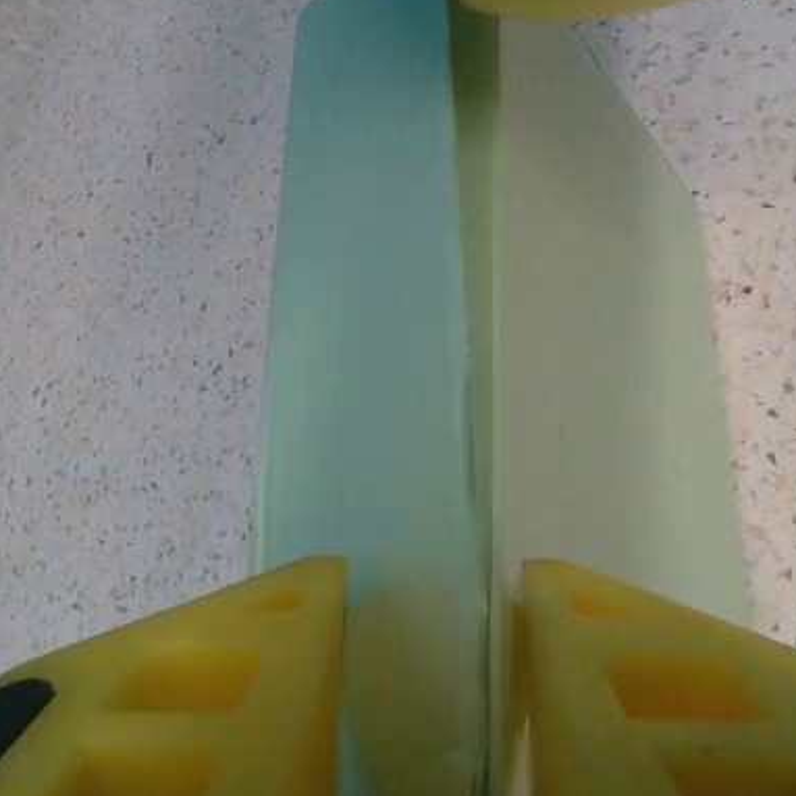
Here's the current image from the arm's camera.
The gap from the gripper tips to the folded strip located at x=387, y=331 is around 0.033 m.
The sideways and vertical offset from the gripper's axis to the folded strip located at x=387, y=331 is 0.007 m to the left and 0.023 m up.
